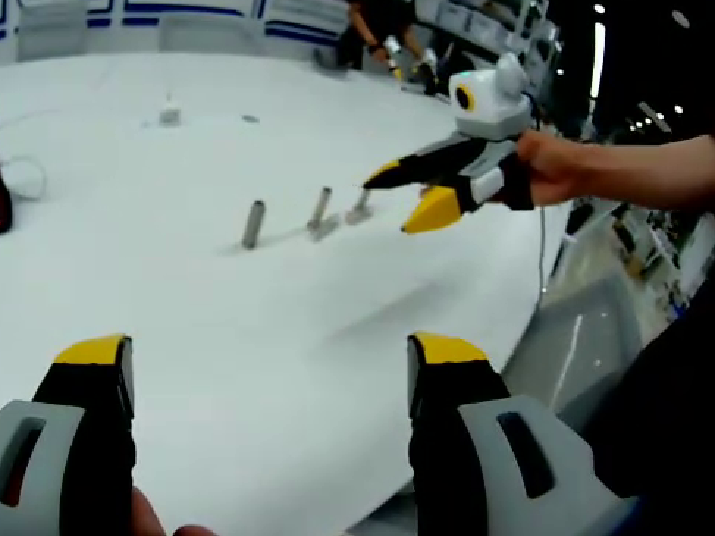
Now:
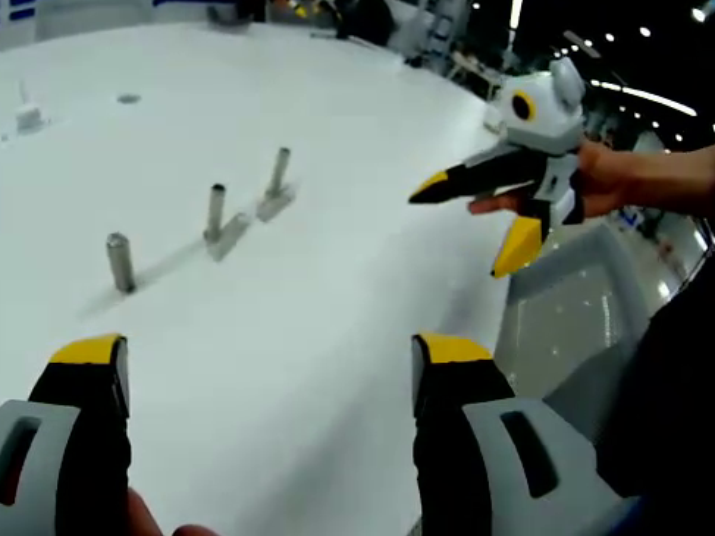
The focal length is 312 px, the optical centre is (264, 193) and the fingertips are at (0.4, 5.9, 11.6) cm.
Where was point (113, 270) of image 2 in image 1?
[246, 229]
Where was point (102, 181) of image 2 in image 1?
[233, 173]
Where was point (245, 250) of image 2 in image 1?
[336, 241]
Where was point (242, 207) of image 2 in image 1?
[337, 211]
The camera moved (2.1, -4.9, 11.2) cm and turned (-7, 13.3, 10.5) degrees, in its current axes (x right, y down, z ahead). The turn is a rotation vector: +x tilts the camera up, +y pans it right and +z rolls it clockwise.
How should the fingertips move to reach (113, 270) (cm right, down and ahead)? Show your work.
Same point in image 1: (246, 229)
Lens distortion: too large to triangulate
Depth ~ 19.9 cm
Right of the camera ~ -10.7 cm
Down from the camera ~ 5.5 cm
From the fingertips = (right, down, depth) - fingertips = (-10.7, 5.5, 19.9) - (0.4, 5.9, 11.6) = (-11.1, -0.4, 8.3) cm
Between the fingers? no
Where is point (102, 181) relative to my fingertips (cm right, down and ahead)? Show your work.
Same point in image 1: (233, 173)
Lens distortion: too large to triangulate
Depth ~ 30.1 cm
Right of the camera ~ -17.4 cm
Down from the camera ~ -1.3 cm
From the fingertips = (right, down, depth) - fingertips = (-17.4, -1.3, 30.1) - (0.4, 5.9, 11.6) = (-17.8, -7.2, 18.5) cm
Between the fingers? no
